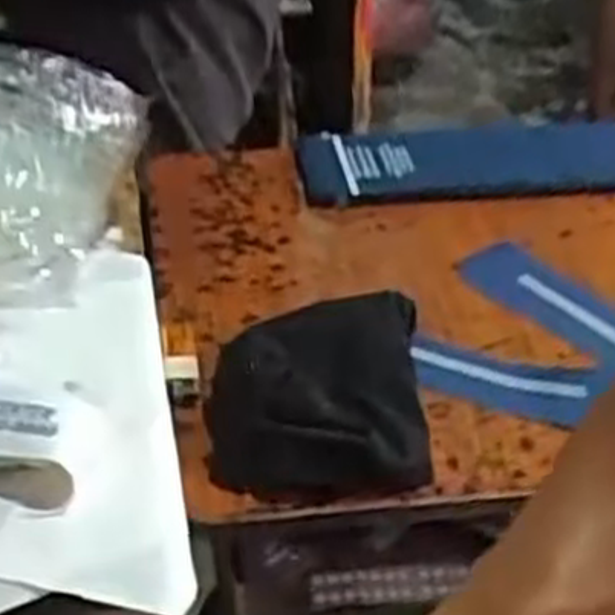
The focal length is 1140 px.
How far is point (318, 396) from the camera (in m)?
0.72
